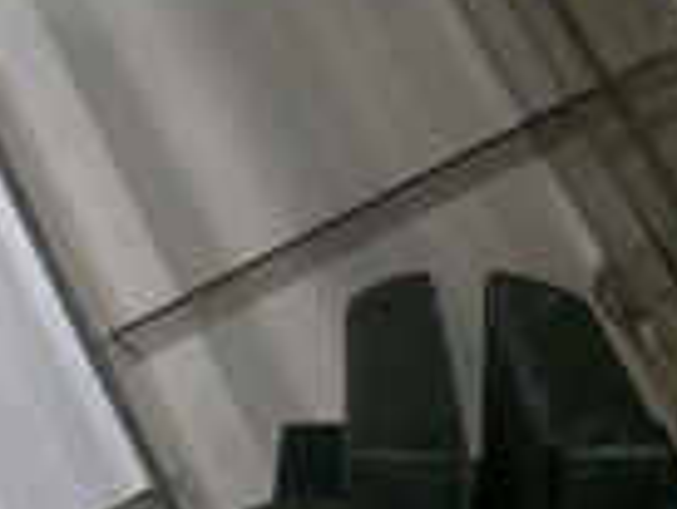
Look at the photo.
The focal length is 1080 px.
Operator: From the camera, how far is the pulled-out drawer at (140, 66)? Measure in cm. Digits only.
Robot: 19
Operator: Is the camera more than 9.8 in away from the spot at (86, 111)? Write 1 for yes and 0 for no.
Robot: 0
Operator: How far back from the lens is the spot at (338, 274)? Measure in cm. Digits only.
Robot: 18
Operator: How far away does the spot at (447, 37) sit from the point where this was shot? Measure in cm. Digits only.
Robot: 20
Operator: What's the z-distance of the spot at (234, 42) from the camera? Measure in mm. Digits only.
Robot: 193
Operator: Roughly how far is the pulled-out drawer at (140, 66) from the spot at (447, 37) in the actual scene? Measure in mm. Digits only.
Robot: 55
